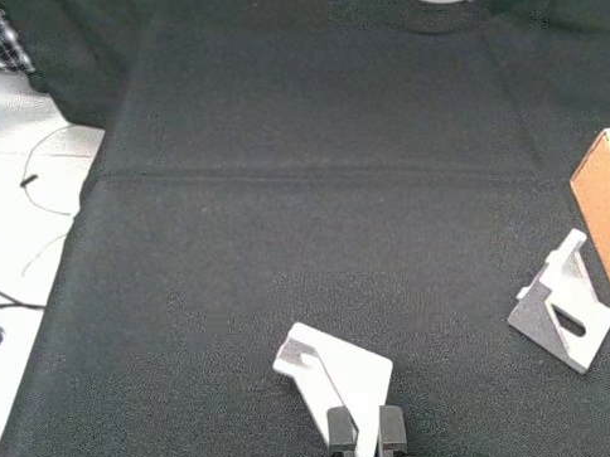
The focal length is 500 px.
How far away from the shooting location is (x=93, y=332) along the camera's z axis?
0.717 ft

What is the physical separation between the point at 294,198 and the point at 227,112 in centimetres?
7.6

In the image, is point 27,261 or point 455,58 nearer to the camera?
point 455,58

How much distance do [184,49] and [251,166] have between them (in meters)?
0.113

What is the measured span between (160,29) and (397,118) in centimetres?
17.4

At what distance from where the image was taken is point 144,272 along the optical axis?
9.31 inches

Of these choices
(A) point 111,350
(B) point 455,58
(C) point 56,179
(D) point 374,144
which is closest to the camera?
(A) point 111,350

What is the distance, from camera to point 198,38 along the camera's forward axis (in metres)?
0.340

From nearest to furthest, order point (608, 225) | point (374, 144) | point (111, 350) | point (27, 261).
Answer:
point (111, 350), point (608, 225), point (374, 144), point (27, 261)

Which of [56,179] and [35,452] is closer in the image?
[35,452]

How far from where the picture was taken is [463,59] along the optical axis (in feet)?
1.104

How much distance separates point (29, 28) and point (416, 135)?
101.4 centimetres

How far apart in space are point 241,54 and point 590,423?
28.7 centimetres

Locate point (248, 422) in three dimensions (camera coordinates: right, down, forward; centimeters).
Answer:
(-2.3, 7.8, 19.7)

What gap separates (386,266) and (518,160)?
11.2 centimetres

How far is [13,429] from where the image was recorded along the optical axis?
197 millimetres

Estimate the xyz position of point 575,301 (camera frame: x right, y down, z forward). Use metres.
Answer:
(0.125, 0.034, 0.222)

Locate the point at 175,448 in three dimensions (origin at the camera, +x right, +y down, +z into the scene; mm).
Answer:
(-50, 86, 191)

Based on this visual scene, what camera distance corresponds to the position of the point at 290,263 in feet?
0.789

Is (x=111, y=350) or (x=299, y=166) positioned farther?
(x=299, y=166)

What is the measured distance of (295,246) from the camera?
9.69 inches

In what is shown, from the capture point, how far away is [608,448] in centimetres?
19.3

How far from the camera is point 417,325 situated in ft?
0.731
